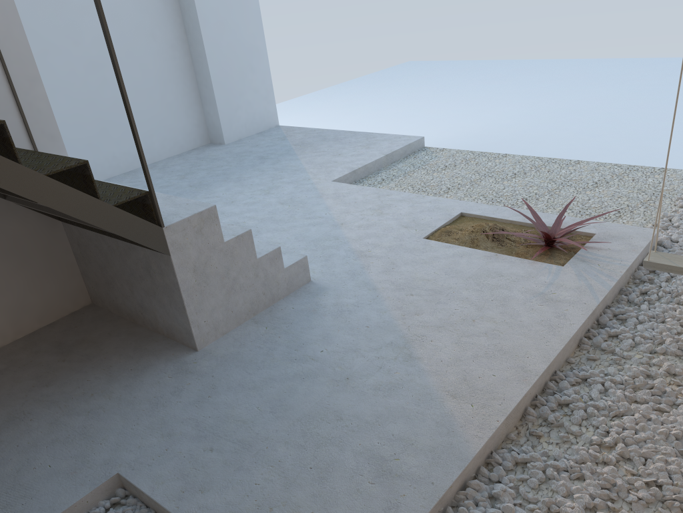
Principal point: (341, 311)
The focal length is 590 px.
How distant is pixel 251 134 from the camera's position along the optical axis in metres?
7.69

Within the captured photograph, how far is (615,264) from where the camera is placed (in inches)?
140

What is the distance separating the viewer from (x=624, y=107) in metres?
9.68

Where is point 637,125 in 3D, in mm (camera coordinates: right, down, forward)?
(4354, -2738, 8667)

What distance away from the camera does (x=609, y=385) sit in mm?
2723

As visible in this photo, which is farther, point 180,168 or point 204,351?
point 180,168

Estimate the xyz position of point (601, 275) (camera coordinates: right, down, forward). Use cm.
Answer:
(152, -21, 345)

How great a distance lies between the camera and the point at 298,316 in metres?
3.45

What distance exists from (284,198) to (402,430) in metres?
3.30

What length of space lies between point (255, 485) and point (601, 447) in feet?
4.70

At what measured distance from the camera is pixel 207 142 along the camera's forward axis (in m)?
7.56

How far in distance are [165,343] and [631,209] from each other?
11.7 ft

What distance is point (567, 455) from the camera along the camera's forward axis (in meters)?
2.40

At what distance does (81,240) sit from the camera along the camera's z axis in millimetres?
3570

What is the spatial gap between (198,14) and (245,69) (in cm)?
87

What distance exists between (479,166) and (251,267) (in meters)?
3.30

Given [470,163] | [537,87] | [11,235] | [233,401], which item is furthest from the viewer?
[537,87]

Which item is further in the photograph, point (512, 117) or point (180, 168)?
point (512, 117)

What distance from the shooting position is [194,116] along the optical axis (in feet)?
24.0

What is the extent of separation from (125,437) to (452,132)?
820 centimetres

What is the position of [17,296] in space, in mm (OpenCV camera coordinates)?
(-1951, -96, 3549)

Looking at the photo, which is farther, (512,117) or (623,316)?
(512,117)

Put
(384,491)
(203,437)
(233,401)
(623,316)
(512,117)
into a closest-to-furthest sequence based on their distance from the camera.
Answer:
1. (384,491)
2. (203,437)
3. (233,401)
4. (623,316)
5. (512,117)
